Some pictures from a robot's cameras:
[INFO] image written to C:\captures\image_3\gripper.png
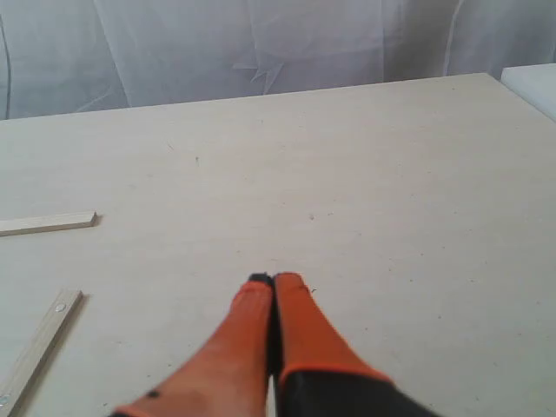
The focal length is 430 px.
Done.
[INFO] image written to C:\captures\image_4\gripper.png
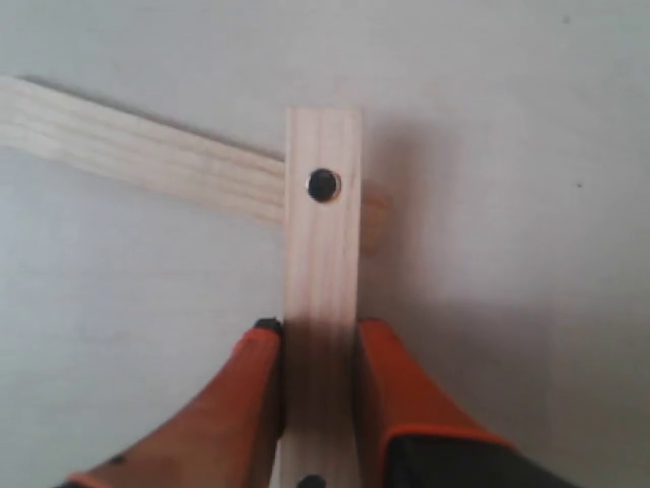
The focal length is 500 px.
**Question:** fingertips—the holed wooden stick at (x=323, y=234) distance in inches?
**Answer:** The fingertips are 1.3 inches from the holed wooden stick at (x=323, y=234).

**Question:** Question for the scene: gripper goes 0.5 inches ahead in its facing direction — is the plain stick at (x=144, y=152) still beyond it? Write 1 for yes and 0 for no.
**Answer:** 1

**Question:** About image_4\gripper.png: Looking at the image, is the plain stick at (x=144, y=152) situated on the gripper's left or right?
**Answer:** Should be left.

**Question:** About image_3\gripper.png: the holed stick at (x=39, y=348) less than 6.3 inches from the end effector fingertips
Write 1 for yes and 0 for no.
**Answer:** 0

